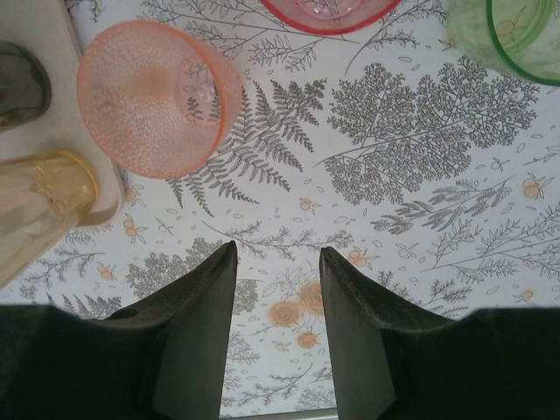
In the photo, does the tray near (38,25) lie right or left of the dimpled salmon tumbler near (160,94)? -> left
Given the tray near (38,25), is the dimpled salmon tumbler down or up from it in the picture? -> down
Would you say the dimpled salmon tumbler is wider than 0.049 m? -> yes
